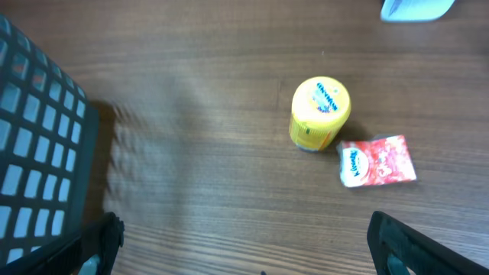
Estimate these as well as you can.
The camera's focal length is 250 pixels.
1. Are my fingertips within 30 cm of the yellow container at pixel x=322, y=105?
yes
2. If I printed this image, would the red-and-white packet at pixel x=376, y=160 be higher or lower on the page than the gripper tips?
higher
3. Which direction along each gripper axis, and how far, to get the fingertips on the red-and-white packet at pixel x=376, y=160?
right 14.6 cm, then down 7.0 cm, then forward 16.5 cm
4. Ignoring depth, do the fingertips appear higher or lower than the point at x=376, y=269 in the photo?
higher
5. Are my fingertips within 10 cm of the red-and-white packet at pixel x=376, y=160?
no
